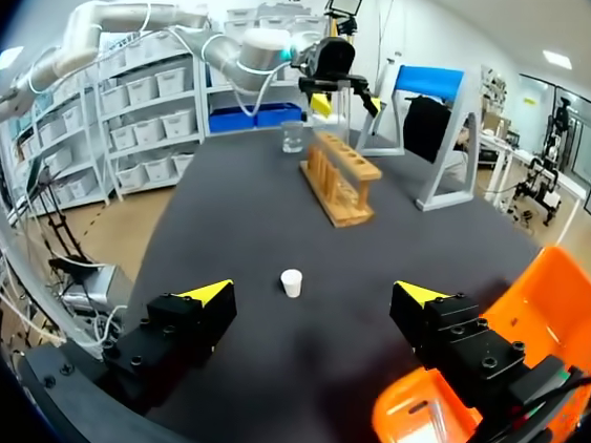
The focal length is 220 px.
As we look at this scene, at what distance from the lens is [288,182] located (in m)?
0.456

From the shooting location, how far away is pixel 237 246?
30.3 centimetres

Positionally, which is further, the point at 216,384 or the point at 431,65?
the point at 431,65

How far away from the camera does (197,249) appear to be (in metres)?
0.298

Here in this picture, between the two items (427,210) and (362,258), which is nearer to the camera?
(362,258)

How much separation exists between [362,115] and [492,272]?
2772 mm

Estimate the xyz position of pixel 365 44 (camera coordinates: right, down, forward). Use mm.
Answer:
(809, -2143, 1954)

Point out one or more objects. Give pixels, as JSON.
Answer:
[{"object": "small glass beaker", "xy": [292, 138]}]

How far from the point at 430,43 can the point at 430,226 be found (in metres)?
3.471

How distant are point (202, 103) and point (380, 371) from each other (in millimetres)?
2101

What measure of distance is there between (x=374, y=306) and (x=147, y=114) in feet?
9.115

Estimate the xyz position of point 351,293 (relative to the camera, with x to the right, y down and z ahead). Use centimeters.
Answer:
(6.0, 8.1, 23.2)

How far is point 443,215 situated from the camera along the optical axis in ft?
1.111

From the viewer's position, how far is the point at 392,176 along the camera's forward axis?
1.546 feet

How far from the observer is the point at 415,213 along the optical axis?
34.9 centimetres

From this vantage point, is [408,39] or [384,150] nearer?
[384,150]

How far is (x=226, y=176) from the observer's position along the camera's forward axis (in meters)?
0.492

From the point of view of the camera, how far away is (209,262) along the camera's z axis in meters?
0.278
